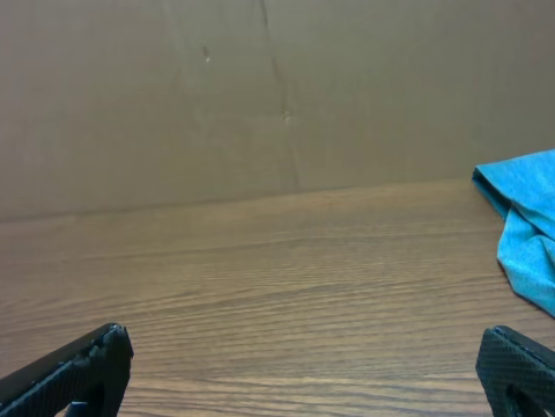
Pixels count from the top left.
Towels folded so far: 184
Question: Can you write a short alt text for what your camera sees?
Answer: A mostly empty wood-grain tabletop with a blue cloth at the right edge and a plain brownish wall behind.

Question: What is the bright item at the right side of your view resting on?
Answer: a wooden surface

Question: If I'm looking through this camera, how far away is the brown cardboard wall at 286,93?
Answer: 57.3cm

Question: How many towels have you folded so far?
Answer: 184 towels

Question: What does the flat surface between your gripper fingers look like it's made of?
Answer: wood, or a wood-look laminate

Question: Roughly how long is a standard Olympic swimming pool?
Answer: An Olympic swimming pool is 50 metres long.

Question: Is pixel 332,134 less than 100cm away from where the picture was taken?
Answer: Yep

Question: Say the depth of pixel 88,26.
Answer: 57.6cm

